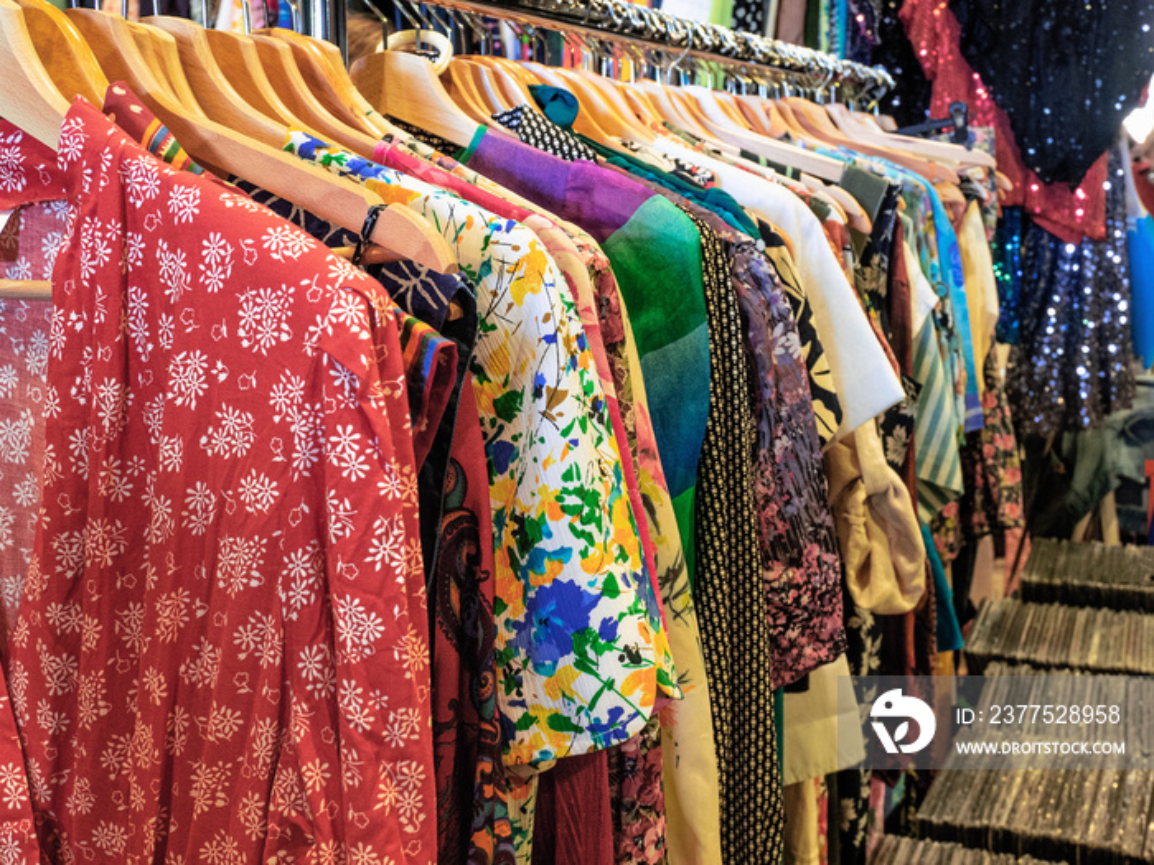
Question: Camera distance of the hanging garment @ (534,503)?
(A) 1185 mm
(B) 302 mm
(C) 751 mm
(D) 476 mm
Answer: (A) 1185 mm

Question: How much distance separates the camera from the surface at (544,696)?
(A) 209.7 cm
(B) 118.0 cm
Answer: (B) 118.0 cm

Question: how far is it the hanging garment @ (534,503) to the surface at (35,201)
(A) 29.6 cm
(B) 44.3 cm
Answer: (B) 44.3 cm

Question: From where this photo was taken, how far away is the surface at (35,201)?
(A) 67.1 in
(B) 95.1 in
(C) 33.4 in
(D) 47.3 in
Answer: (D) 47.3 in

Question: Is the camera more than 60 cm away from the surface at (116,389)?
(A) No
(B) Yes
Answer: (B) Yes

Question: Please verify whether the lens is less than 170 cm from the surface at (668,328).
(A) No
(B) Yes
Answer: (B) Yes

